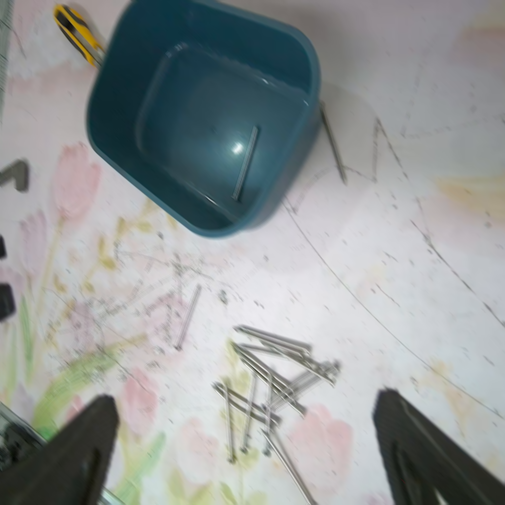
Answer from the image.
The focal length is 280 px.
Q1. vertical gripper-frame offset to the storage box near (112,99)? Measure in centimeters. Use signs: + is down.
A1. -8.3

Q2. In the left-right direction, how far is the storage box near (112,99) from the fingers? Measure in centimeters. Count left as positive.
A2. +15.2

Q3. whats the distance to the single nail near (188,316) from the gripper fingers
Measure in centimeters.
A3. 23.1

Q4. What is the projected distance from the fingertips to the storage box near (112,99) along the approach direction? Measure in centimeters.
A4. 29.5

